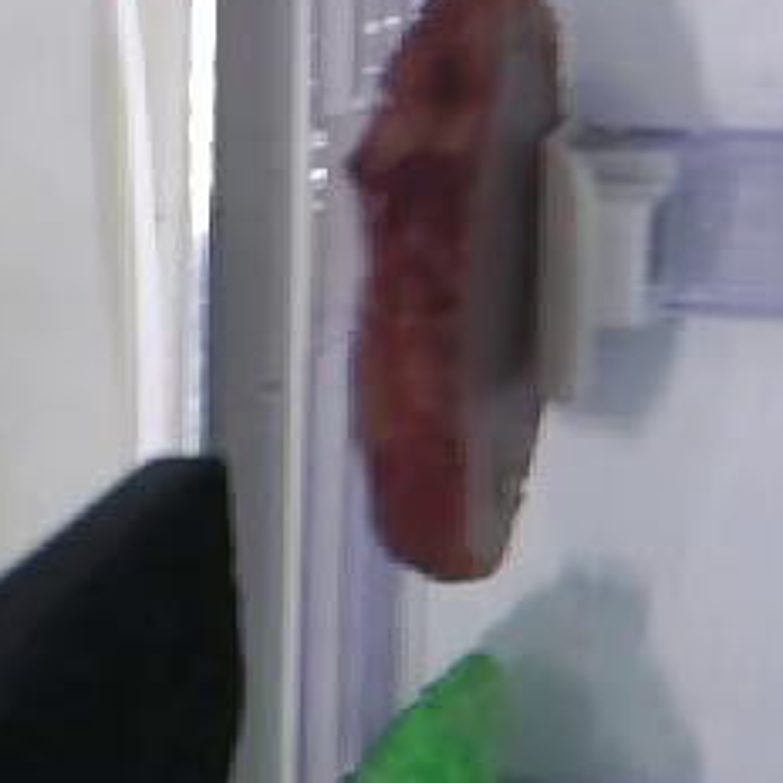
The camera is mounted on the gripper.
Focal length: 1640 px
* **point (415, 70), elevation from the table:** 3 inches.
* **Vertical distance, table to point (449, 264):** 4 inches.
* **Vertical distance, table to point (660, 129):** 0 inches.
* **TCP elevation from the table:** 7 inches.
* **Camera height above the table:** 11 inches.
